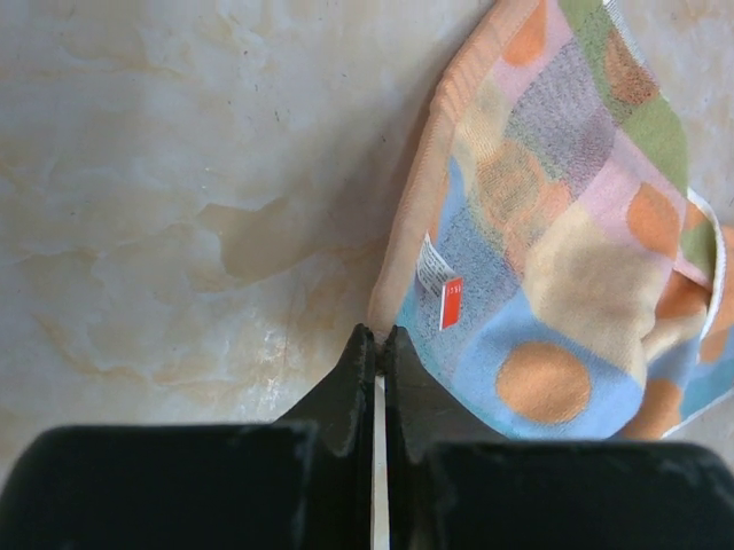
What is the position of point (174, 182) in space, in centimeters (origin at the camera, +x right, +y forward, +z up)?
(-6.1, 16.0, 2.9)

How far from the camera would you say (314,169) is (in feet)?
0.604

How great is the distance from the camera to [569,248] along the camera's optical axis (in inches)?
9.99

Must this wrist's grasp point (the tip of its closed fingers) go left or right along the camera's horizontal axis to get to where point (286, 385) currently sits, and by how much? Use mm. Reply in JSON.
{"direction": "left", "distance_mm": 35}

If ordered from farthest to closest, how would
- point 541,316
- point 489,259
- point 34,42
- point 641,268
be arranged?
point 641,268 > point 541,316 > point 489,259 > point 34,42

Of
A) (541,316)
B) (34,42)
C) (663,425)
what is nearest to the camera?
(34,42)

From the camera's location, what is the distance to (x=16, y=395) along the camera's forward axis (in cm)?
14.5

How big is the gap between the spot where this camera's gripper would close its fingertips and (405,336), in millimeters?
16

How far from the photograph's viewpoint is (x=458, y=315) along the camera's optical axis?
0.222m

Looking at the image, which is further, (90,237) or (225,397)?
(225,397)

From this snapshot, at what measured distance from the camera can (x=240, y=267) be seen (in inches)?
6.86

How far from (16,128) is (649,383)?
0.334 metres

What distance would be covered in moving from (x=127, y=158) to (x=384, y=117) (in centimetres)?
9.6

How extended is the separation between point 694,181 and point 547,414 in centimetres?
21.0

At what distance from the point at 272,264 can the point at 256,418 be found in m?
0.058

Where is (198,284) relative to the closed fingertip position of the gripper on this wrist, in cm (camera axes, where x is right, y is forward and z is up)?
(-6.1, 1.9, 1.6)

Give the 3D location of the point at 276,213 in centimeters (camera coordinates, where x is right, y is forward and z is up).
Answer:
(-3.2, 17.9, 2.2)

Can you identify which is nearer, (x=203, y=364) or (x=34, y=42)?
(x=34, y=42)

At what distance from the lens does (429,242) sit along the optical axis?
20.7 centimetres

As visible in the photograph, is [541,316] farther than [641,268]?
No

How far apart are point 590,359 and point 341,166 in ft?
0.540

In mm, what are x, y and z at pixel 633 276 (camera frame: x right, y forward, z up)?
(147, 267, -1)

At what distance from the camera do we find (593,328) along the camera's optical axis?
0.256 metres

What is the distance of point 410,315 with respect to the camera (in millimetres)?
201

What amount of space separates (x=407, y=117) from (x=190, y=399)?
0.136 m

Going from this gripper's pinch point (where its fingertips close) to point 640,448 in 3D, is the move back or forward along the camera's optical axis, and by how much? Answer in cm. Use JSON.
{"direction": "back", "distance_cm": 11.7}

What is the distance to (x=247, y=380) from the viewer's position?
18.1 centimetres
